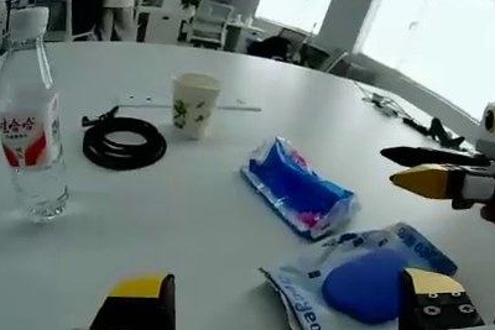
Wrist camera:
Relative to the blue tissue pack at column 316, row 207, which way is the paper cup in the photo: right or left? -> Left
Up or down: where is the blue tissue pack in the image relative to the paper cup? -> Down
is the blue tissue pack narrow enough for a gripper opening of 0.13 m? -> Yes
